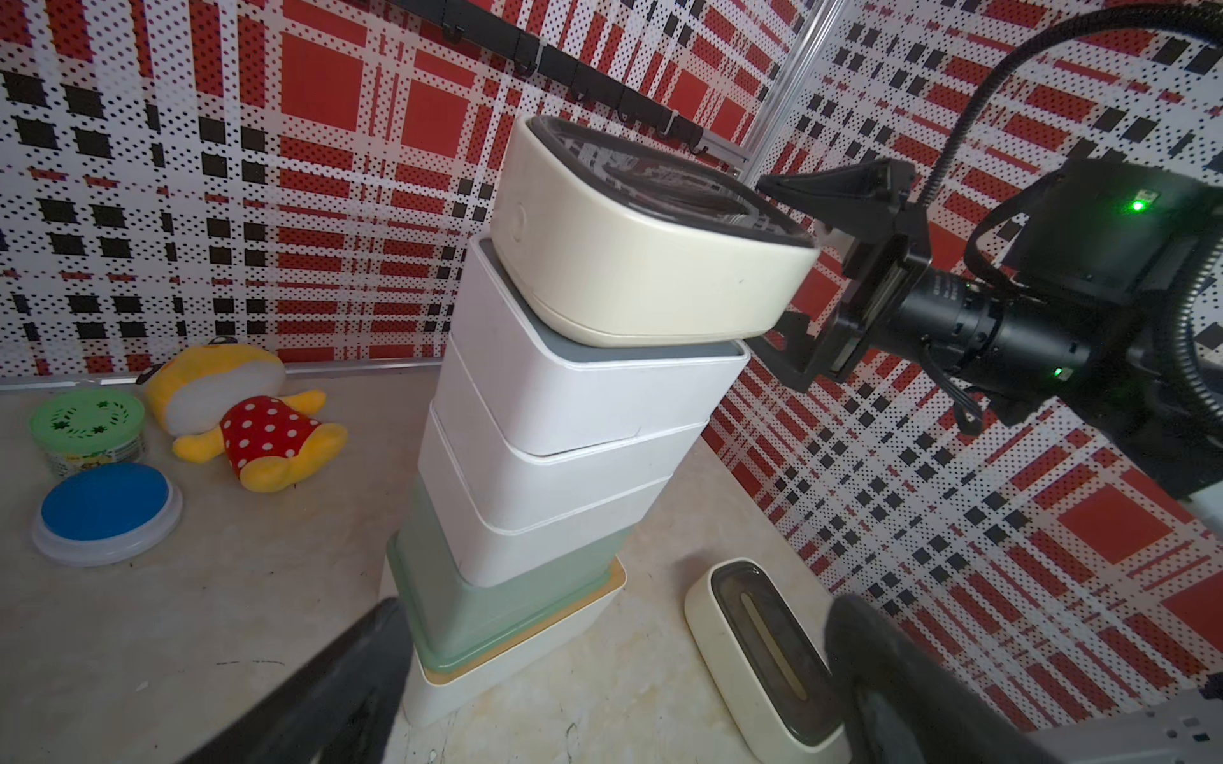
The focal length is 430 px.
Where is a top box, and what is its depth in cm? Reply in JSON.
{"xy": [647, 253], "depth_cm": 18.5}
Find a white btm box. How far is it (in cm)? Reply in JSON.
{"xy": [567, 396], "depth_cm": 21.4}
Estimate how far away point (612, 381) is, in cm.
22.4
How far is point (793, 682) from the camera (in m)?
0.487
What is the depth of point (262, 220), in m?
0.498
